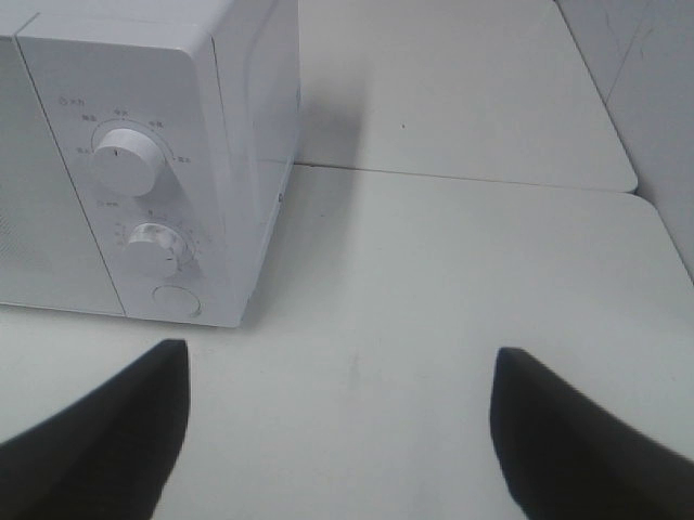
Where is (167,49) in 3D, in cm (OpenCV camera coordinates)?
(-9.0, -9.6, 27.3)

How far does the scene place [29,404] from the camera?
393 millimetres

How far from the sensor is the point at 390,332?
1.458 feet

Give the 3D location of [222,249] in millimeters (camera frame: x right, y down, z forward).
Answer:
(-85, 7, 368)

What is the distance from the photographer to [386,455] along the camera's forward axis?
371 mm

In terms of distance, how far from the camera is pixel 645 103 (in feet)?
1.986

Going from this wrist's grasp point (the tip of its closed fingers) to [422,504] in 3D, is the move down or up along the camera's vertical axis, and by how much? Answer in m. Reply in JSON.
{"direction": "down", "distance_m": 0.138}

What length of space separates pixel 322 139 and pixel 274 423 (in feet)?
1.153

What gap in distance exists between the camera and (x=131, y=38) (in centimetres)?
27.7

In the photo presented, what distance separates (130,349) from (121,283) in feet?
0.199

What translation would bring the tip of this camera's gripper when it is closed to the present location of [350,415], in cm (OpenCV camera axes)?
(0.2, 9.5, 27.2)

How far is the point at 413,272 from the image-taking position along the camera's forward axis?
0.492 metres

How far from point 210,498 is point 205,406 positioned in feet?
0.217

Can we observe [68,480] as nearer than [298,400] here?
Yes

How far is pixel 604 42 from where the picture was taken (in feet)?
2.349

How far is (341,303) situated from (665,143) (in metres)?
0.378

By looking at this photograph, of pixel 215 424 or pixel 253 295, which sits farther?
pixel 253 295

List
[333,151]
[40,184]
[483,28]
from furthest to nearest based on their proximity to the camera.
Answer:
1. [483,28]
2. [333,151]
3. [40,184]

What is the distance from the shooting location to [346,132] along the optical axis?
644mm

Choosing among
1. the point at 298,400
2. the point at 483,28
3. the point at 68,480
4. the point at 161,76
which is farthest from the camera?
the point at 483,28

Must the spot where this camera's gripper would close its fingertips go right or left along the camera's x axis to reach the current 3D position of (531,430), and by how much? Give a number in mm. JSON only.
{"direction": "right", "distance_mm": 34}

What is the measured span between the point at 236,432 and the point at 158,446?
0.301 m

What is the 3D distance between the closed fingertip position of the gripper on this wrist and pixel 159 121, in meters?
0.231

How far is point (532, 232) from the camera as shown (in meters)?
0.531

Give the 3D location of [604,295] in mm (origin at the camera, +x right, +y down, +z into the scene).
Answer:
(225, 48, 478)

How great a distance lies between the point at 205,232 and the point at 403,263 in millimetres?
204

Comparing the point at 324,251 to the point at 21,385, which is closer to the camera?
the point at 21,385
